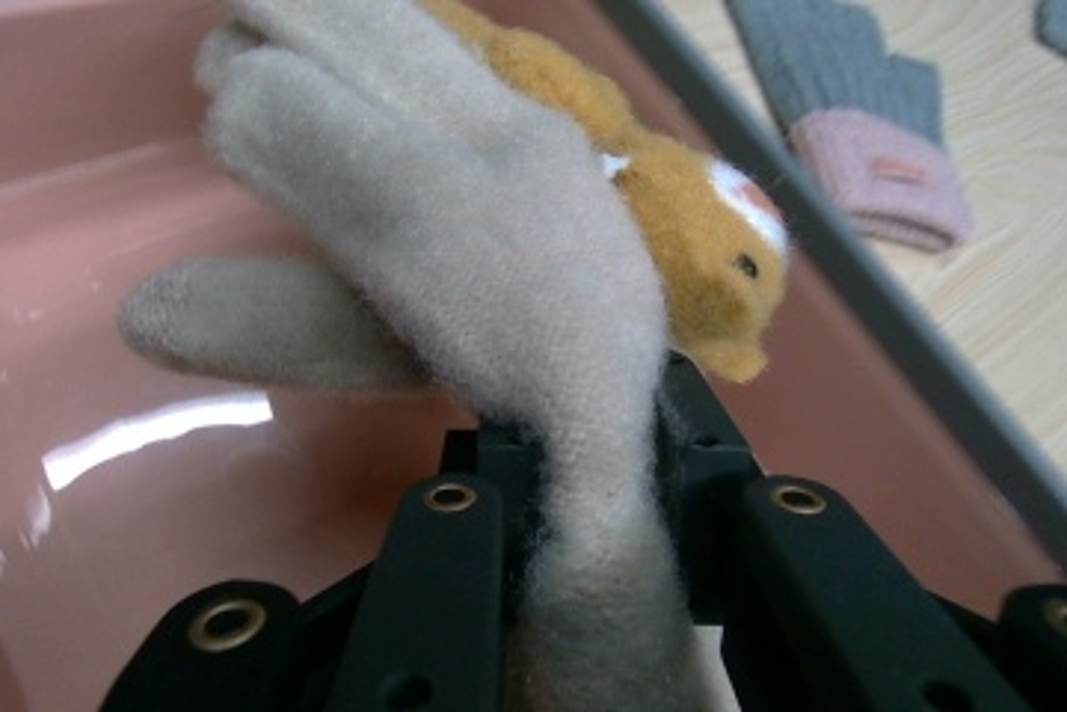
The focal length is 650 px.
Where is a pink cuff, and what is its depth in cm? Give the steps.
Position in the image: (887, 176)
Endpoints: (789, 133), (974, 226)
Size in the image = sqrt((974 - 789)^2 + (226 - 133)^2) = 207 px
Physical size ≈ 9.1 cm
Depth = focal length * physical size / size in the image = 650 * 9.1 / 207 = 28.6 cm
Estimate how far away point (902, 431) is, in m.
0.15
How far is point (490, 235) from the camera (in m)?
0.09
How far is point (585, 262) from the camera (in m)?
0.09
